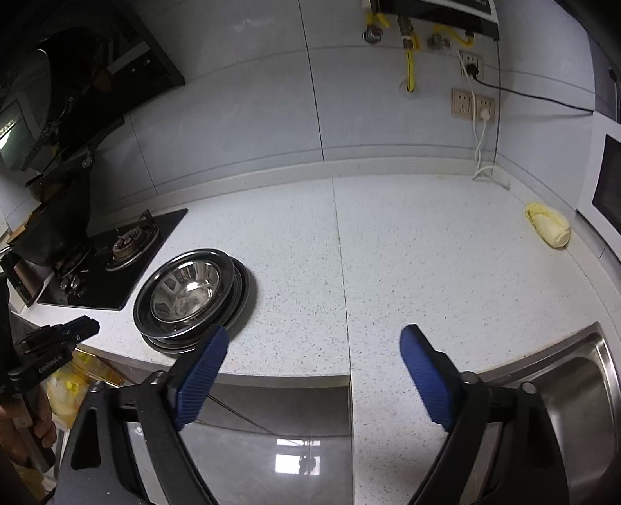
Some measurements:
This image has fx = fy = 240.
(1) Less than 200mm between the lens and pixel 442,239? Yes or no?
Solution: No
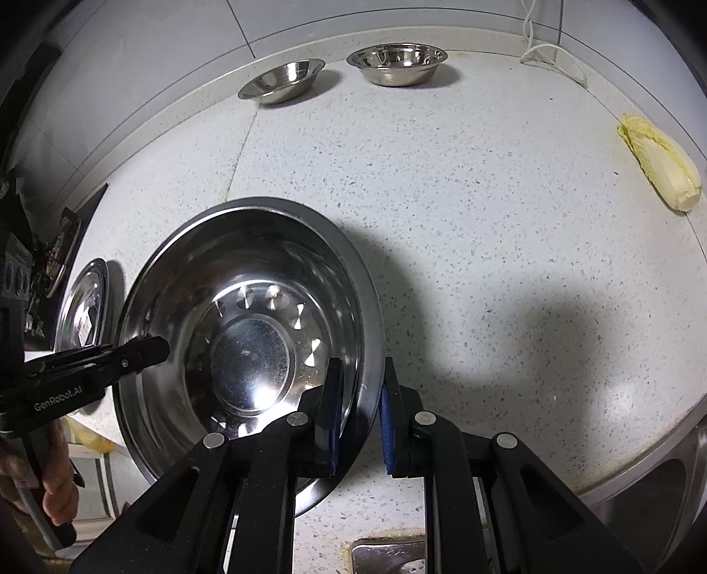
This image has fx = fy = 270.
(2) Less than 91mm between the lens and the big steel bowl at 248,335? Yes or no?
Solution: No
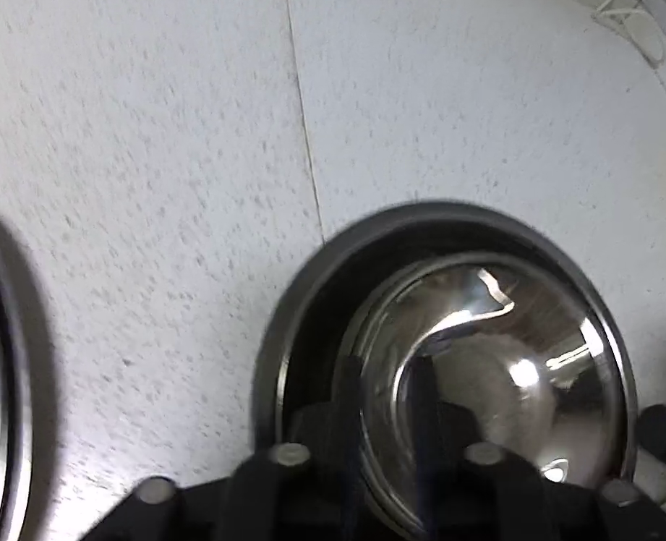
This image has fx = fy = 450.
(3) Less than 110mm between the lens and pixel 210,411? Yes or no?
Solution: No
